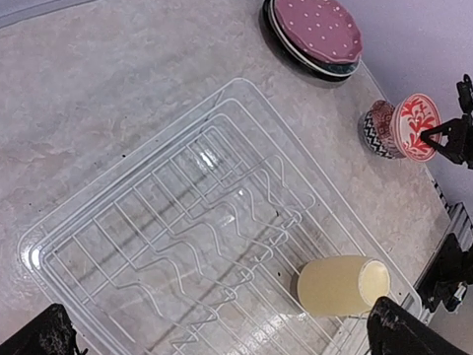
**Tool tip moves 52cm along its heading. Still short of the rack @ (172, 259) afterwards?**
Nope.

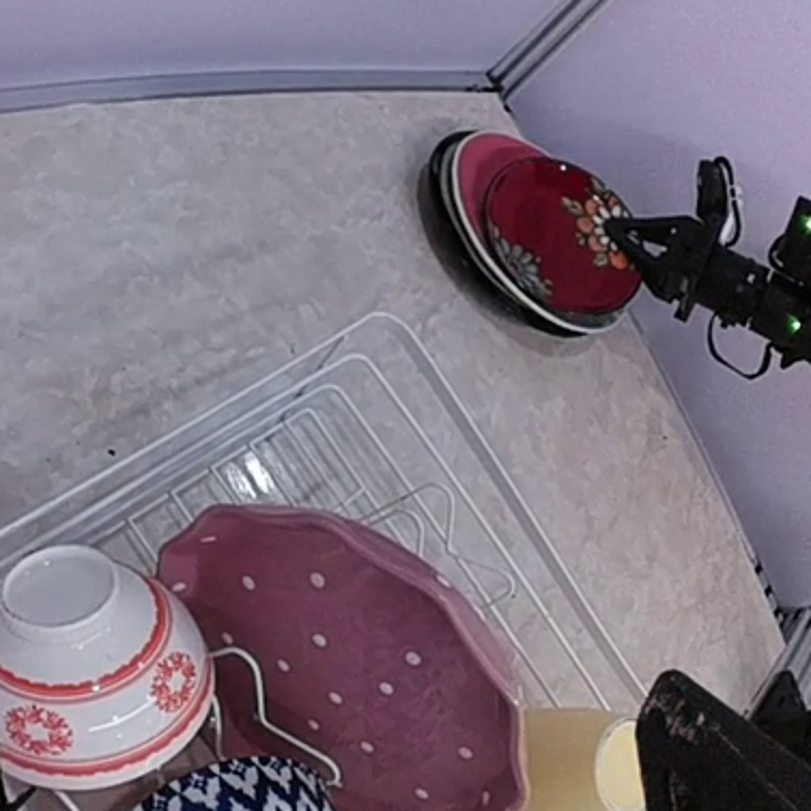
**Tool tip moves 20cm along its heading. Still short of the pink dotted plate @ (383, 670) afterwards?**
Nope.

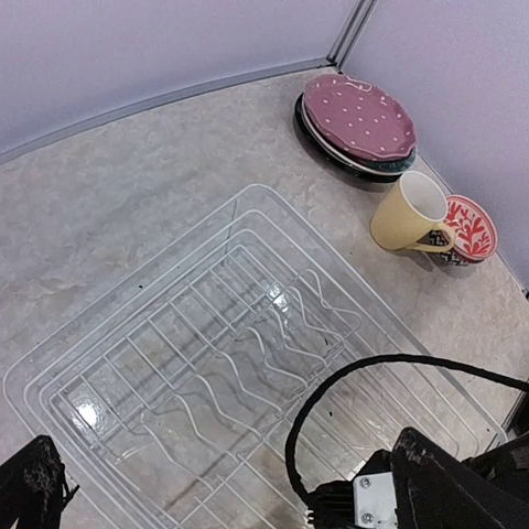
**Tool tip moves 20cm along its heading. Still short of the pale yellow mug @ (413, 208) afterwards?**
Yep.

